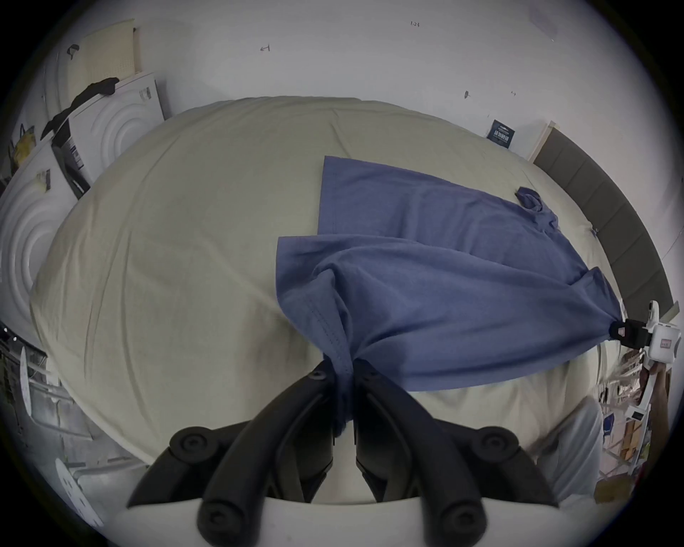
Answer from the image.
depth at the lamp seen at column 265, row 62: Lamp not visible
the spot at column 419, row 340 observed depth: 157 millimeters
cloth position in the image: column 426, row 289
